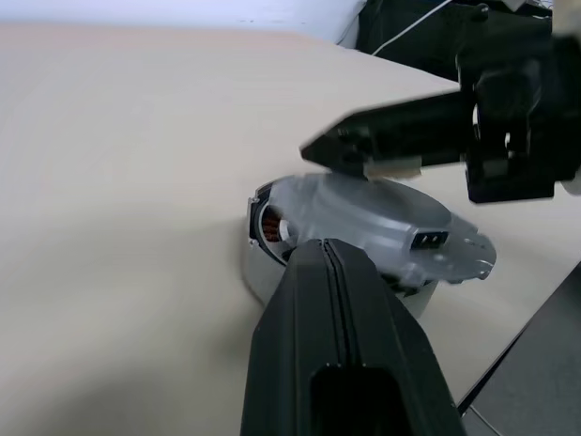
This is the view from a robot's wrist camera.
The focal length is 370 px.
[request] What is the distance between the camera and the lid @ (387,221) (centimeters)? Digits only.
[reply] 13.0
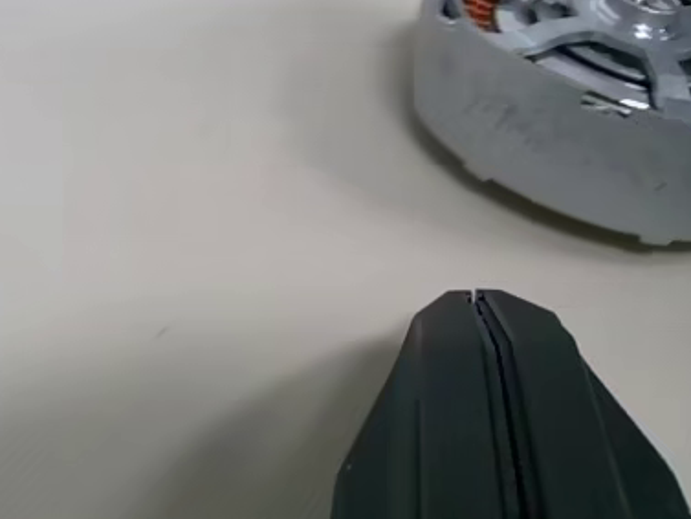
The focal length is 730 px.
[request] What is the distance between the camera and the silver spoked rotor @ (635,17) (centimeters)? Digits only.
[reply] 14.8
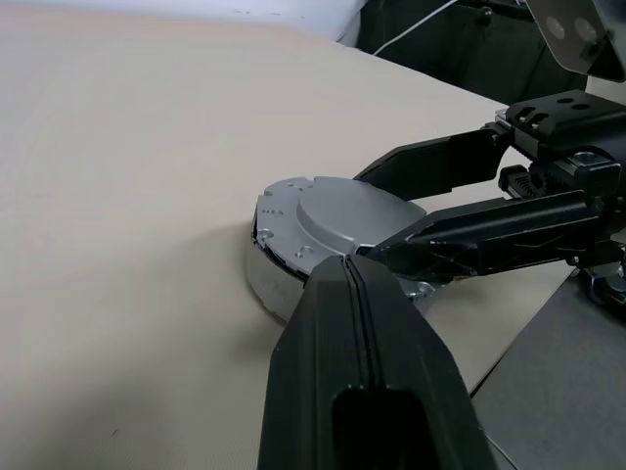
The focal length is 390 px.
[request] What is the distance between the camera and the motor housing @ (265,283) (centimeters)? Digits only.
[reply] 15.7
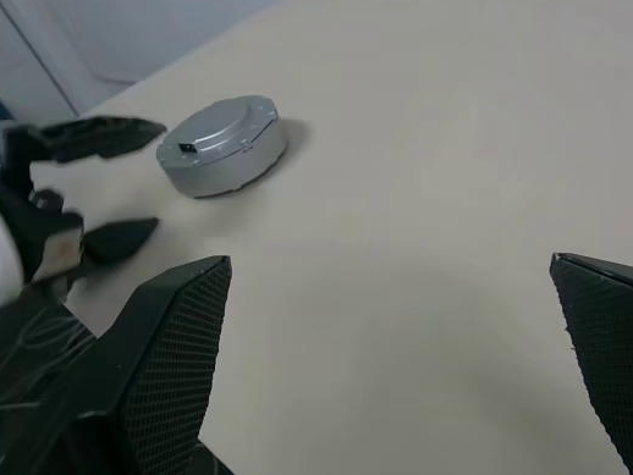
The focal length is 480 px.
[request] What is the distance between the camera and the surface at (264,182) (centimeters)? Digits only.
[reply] 34.4
